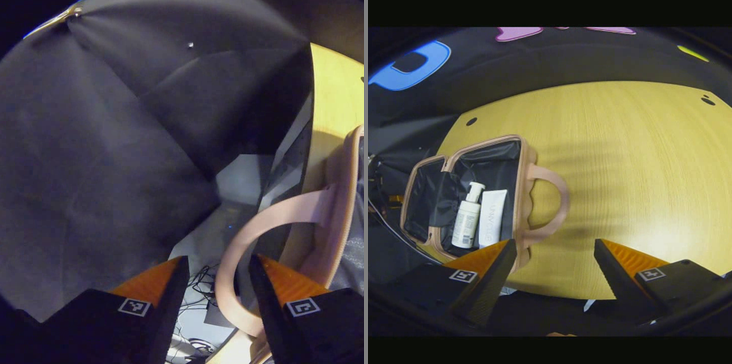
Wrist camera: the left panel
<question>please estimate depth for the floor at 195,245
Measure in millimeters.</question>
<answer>It's about 857 millimeters away.</answer>
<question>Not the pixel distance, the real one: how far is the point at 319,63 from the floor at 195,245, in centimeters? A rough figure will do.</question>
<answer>Estimated: 94 centimeters.</answer>
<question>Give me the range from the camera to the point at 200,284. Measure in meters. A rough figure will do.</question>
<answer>The camera is 0.70 meters from the point at 200,284.</answer>
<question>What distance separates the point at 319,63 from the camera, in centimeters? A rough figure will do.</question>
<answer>Around 20 centimeters.</answer>
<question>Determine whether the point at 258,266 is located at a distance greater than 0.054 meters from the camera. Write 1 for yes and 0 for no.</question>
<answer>1</answer>
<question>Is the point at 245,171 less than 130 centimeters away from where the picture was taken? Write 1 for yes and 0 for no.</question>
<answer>1</answer>
